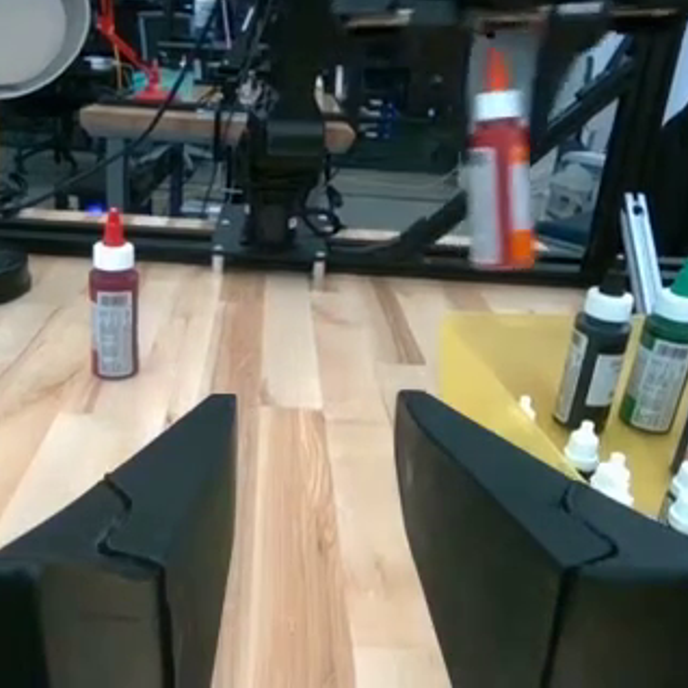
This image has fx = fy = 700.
Someone facing the camera is told to glance toward the dark red bottle at pixel (x=115, y=265). With 12 o'clock straight ahead, should they glance nearer 3 o'clock or 9 o'clock?

3 o'clock.

From the camera's viewpoint, on which side of the orange-capped food colouring bottle at pixel (x=496, y=169) is the white cap at pixel (x=606, y=308) located: right or left?

Right.

In a horizontally flipped copy of this photo, which side of the white cap at pixel (x=606, y=308) would the dark red bottle at pixel (x=115, y=265) be on: left or right?

Right.

